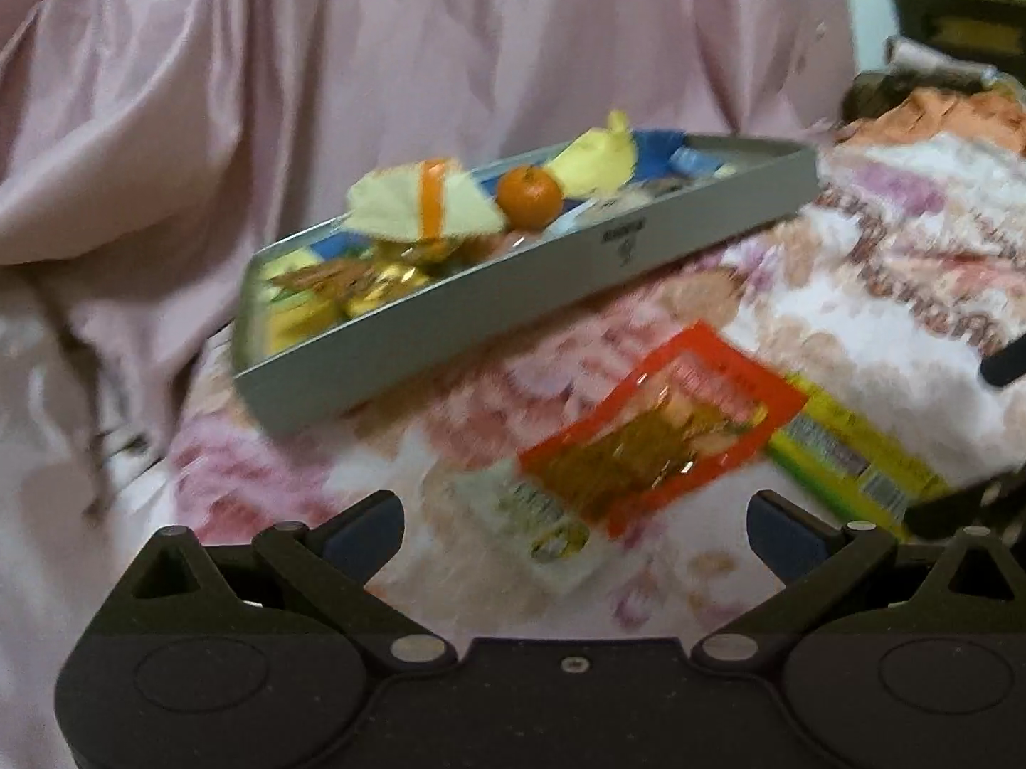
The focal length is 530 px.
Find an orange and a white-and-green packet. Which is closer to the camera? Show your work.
Orange: at (527, 198), depth ≈ 25.5 cm
White-and-green packet: at (541, 511), depth ≈ 22.4 cm
Depths: 22.4 < 25.5
Closer: white-and-green packet
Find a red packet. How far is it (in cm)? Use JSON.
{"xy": [662, 425], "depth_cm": 25.0}
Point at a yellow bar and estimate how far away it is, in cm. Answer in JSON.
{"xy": [854, 454], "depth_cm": 22.0}
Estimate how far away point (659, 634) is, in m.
0.181
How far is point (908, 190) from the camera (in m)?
0.344
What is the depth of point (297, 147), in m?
0.414
